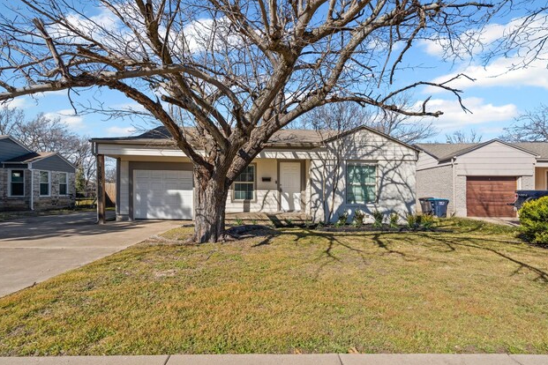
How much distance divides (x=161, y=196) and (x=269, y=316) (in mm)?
11623

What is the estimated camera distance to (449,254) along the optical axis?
291 inches

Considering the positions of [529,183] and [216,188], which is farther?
[529,183]

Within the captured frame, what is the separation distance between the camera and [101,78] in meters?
4.97

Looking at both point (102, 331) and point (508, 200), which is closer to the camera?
point (102, 331)

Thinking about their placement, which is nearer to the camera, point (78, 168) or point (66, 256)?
point (66, 256)

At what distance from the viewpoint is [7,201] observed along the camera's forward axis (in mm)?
19164

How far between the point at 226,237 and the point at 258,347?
5552mm

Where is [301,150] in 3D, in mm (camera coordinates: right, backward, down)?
(1101, -12769, -1287)

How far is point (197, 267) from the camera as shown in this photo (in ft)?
19.6

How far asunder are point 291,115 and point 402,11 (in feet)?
9.95

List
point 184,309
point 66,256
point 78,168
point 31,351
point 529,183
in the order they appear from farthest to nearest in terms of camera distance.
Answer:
point 78,168, point 529,183, point 66,256, point 184,309, point 31,351

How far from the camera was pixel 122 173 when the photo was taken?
1407 centimetres

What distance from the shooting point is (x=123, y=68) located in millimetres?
5140

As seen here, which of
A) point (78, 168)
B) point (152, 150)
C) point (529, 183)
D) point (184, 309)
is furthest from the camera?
point (78, 168)

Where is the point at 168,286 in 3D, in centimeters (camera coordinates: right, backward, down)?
(-162, -491, 159)

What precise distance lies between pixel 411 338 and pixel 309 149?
993 centimetres

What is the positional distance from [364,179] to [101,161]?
10.7m

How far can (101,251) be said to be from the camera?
750 centimetres

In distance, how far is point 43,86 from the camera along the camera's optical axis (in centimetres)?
445

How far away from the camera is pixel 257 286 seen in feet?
16.1

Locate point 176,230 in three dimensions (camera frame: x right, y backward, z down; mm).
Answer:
(-3236, -10708, 1607)

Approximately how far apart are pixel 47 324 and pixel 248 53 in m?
7.13
